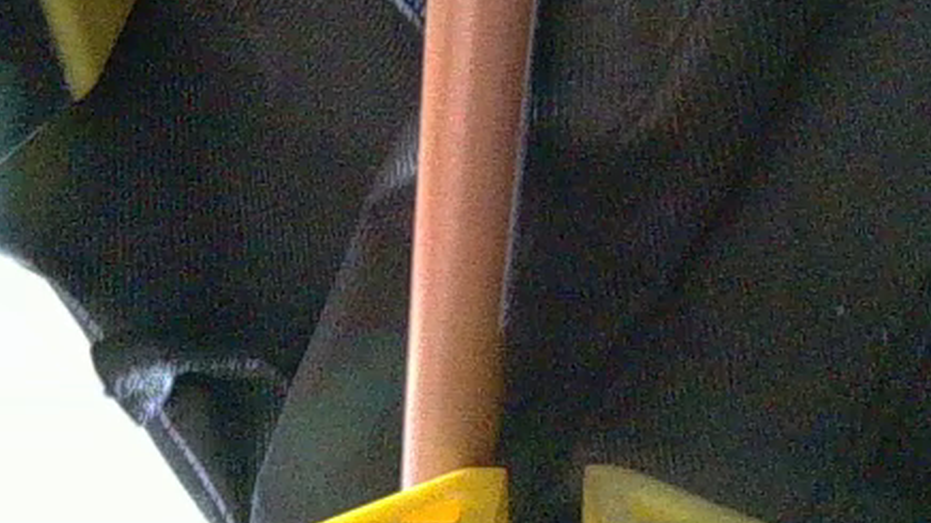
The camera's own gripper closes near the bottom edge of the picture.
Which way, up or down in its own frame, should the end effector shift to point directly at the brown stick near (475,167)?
Up
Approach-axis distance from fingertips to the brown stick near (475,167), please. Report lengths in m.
Approximately 0.015 meters
